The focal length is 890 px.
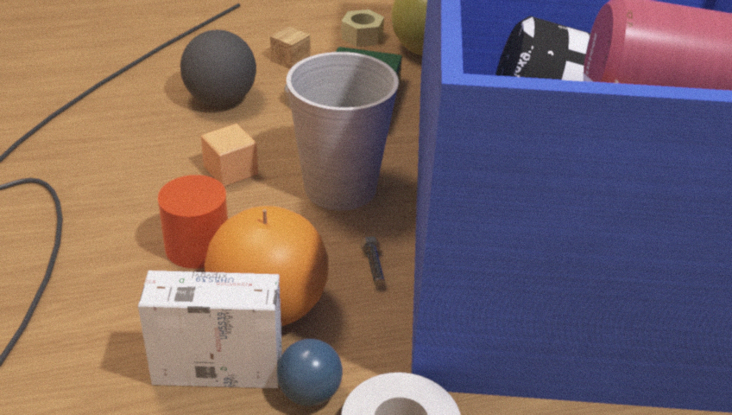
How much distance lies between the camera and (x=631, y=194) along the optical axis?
44.8 cm

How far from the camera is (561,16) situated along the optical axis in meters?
0.79

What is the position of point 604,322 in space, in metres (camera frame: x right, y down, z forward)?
(0.136, 0.066, 0.506)

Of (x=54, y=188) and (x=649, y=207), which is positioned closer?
(x=649, y=207)

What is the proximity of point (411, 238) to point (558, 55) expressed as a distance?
0.595 feet

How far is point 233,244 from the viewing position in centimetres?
55.0

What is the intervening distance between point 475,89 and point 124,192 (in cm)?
37.2

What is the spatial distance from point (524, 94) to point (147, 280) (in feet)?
0.81

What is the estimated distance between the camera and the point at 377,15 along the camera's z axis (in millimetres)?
903

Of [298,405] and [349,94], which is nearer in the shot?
[298,405]

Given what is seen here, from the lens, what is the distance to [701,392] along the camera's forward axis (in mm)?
537

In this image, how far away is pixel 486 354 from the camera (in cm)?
52.8

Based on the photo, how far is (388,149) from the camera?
2.476 feet

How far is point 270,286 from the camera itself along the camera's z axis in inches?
20.47

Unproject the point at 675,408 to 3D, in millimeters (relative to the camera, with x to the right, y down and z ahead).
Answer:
(191, 124, 548)

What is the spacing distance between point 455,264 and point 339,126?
0.591ft

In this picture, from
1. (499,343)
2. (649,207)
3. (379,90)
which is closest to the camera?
(649,207)

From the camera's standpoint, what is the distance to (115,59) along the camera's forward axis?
85.6cm

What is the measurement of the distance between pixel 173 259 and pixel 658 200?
34.1cm

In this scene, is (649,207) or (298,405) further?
(298,405)

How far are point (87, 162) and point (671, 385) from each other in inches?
18.76

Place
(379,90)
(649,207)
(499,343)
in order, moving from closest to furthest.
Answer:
1. (649,207)
2. (499,343)
3. (379,90)

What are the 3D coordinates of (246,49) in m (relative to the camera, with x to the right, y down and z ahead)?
(-0.104, -0.137, 0.770)
